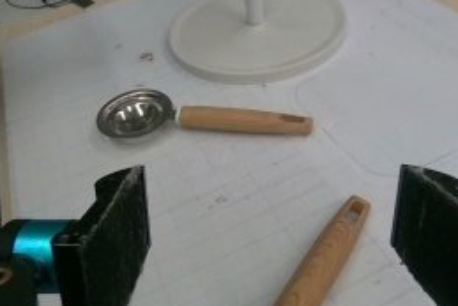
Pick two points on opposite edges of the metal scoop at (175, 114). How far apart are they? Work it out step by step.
Physical span ≈ 18.0 cm
Edges: (98, 114), (283, 114)
Span in the image = 283 − 98 = 185 px
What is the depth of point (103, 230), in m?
0.078
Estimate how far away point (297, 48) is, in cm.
40.7
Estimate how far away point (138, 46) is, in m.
0.477
